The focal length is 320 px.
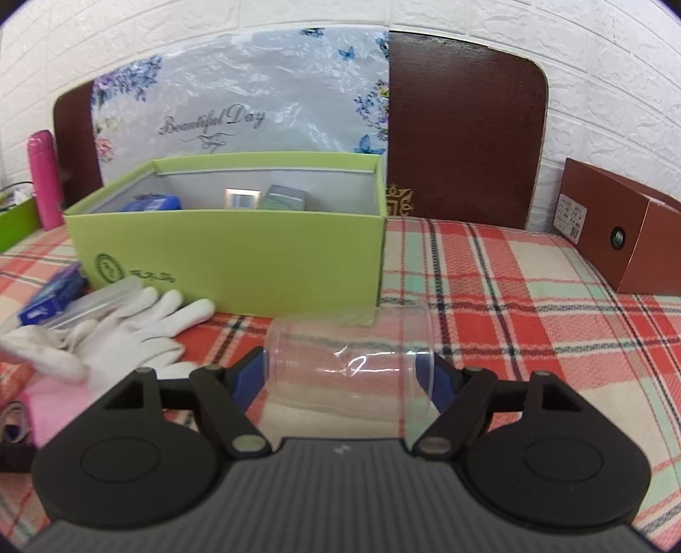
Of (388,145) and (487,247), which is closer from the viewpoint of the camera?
(487,247)

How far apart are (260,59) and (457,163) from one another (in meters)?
0.281

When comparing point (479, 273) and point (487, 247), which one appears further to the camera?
point (487, 247)

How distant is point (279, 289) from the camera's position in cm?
21.4

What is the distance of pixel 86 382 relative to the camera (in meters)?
0.158

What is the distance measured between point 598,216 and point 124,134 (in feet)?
2.200

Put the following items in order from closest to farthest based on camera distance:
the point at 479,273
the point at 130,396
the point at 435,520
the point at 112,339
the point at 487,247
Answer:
the point at 435,520 < the point at 130,396 < the point at 112,339 < the point at 479,273 < the point at 487,247

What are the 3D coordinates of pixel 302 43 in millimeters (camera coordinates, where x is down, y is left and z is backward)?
(-283, 48, -305)

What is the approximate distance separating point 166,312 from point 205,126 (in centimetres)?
28.4

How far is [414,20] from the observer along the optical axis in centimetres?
29.0

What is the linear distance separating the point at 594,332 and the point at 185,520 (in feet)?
0.992

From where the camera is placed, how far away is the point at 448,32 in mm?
293

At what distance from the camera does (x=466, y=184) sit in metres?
0.374

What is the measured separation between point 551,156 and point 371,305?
0.363m

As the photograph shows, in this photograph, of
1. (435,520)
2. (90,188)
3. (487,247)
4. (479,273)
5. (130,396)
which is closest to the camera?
(435,520)

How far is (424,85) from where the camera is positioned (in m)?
0.318

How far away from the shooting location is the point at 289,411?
166mm

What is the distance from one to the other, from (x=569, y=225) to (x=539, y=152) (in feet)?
0.343

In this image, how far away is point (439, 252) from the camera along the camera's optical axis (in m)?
0.313

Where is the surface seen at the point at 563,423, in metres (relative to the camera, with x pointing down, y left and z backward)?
(0.034, -0.051, -0.054)

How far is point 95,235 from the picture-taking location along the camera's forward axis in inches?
7.92

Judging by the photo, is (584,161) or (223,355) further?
(584,161)

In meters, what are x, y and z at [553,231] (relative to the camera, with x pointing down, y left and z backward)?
(-0.066, -0.309, -0.382)
